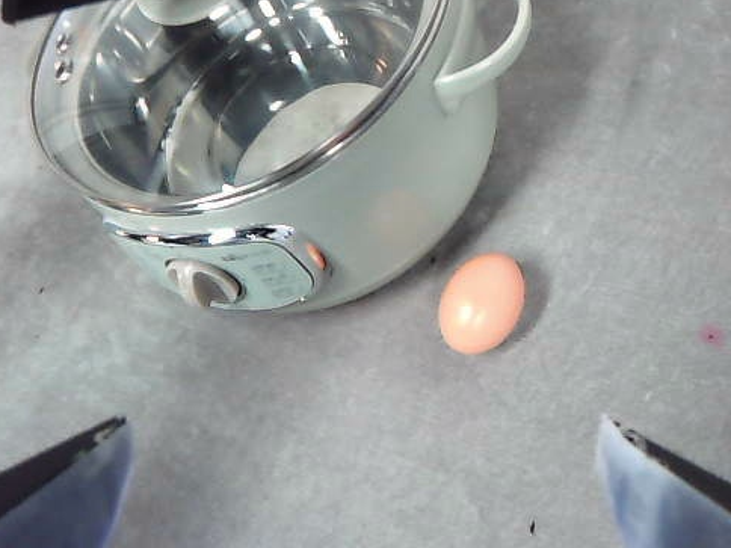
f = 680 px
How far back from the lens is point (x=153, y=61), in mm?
440 mm.
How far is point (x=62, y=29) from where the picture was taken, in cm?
40.6 cm.
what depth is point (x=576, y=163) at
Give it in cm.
41.4 cm.
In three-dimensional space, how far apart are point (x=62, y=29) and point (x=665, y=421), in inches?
15.6 in.
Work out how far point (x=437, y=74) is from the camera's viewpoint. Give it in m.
0.321 m.
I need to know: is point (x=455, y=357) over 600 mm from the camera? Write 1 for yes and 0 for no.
0
